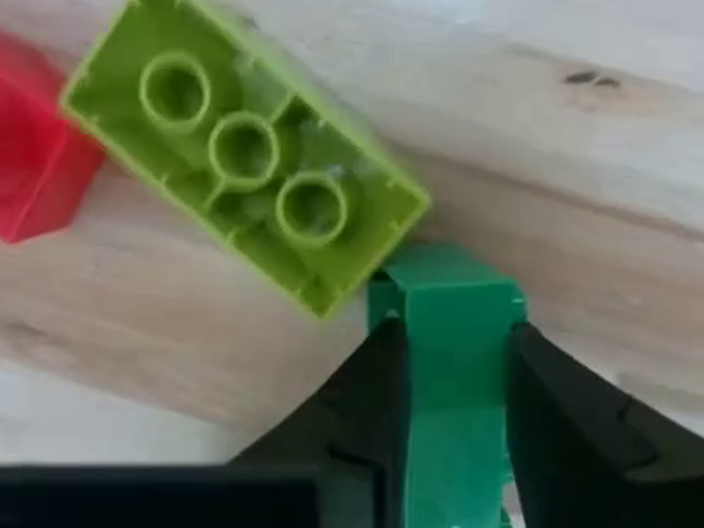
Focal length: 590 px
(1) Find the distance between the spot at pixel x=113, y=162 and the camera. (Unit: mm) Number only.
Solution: 123
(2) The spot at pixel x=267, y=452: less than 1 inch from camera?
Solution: No
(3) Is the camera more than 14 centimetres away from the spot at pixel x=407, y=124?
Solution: No
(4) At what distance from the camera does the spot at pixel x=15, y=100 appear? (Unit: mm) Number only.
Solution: 109
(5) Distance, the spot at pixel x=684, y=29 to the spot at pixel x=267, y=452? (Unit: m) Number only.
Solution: 0.101
